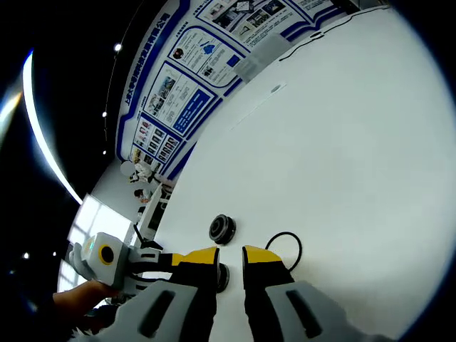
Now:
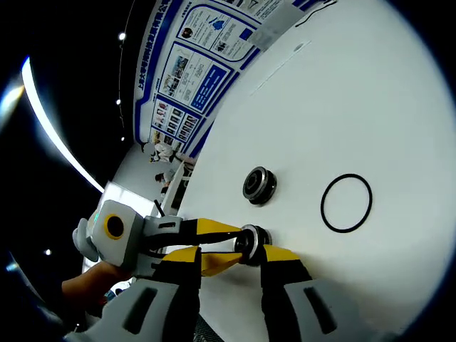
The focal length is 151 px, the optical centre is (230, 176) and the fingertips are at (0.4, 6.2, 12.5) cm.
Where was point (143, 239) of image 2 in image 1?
[128, 264]
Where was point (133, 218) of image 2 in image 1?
[120, 248]
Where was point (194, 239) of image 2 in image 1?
[169, 268]
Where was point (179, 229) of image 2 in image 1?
[158, 260]
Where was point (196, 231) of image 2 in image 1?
[171, 263]
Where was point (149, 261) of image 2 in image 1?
[134, 283]
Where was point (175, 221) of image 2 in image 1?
[155, 253]
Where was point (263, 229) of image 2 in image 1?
[224, 265]
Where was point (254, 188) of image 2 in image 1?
[217, 232]
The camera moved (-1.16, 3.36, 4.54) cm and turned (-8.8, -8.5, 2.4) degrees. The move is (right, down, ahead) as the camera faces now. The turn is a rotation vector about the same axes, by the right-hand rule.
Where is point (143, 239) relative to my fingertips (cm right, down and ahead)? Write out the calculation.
Same point in image 1: (128, 264)
Lens distortion: too large to triangulate
Depth: about 15.4 cm
Right of the camera: about -10.9 cm
Down from the camera: about 7.8 cm
From the fingertips = (right, down, depth) - fingertips = (-10.9, 7.8, 15.4) - (0.4, 6.2, 12.5) = (-11.3, 1.6, 2.9) cm
Between the fingers? no
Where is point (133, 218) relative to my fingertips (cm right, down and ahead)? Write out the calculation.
Same point in image 1: (120, 248)
Lens distortion: too large to triangulate
Depth: about 14.2 cm
Right of the camera: about -11.1 cm
Down from the camera: about 4.8 cm
From the fingertips = (right, down, depth) - fingertips = (-11.1, 4.8, 14.2) - (0.4, 6.2, 12.5) = (-11.5, -1.4, 1.7) cm
Between the fingers? no
